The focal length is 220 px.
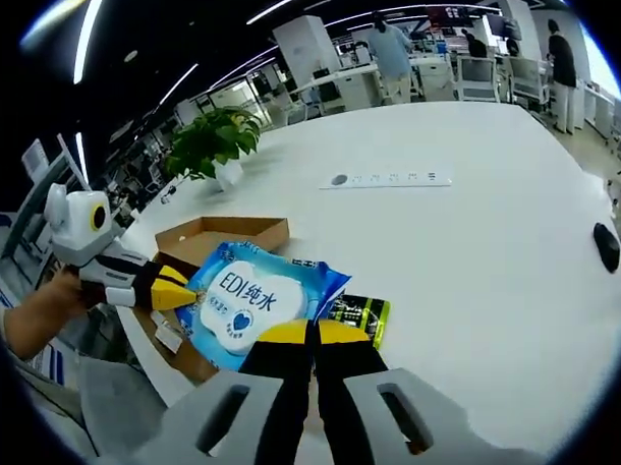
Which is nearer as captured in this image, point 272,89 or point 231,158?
point 231,158

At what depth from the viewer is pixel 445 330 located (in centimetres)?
19.4

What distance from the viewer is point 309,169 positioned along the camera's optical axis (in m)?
0.58

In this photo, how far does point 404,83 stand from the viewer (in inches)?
74.48

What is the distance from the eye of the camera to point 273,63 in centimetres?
447.1

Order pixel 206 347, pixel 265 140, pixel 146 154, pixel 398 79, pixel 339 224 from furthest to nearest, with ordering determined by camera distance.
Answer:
1. pixel 146 154
2. pixel 398 79
3. pixel 265 140
4. pixel 339 224
5. pixel 206 347

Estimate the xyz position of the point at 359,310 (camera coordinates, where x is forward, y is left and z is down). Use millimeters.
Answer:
(255, -62, 100)

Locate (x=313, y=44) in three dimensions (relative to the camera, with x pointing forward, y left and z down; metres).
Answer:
(3.610, -0.046, -4.438)

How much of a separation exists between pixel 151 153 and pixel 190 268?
6.52 meters

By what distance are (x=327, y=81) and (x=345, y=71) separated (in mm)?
488

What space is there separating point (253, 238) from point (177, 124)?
6.70 metres

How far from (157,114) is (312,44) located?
4683mm

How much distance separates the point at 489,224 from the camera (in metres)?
0.25

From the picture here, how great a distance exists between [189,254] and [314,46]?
18.108 feet

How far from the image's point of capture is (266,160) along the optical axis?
784 mm

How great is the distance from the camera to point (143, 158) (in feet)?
14.64

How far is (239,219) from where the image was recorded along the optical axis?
0.44m

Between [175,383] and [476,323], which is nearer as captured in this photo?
[476,323]

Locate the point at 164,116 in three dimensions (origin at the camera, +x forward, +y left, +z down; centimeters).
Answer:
(450.1, 429.2, -334.0)

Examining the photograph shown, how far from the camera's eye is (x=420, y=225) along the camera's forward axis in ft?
1.02

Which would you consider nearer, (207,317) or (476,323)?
(207,317)

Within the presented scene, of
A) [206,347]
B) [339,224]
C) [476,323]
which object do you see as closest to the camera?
[206,347]

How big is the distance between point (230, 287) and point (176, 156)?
62.6 centimetres
